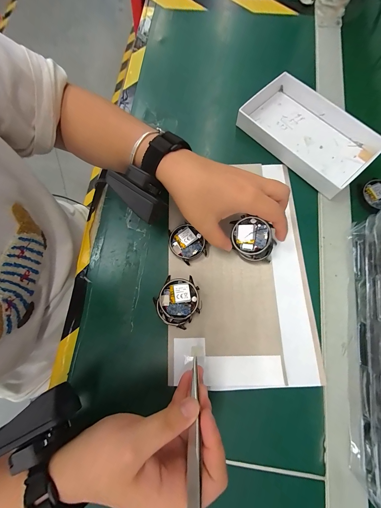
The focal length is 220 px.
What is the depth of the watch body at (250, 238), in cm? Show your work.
Edge pixels: (230, 240), (275, 241)
Real size ≈ 5.4 cm
Size in the image = √((275 - 230)² + (241 - 240)²) = 45 px
Depth = focal length × real size / size in the image = 220 × 5.4 / 45 = 26.4 cm
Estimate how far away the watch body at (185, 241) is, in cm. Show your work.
Edge pixels: (181, 225), (206, 256)
Real size ≈ 5.1 cm
Size in the image = √((206 - 181)² + (256 - 225)²) = 40 px
Depth = focal length × real size / size in the image = 220 × 5.1 / 40 = 28.1 cm
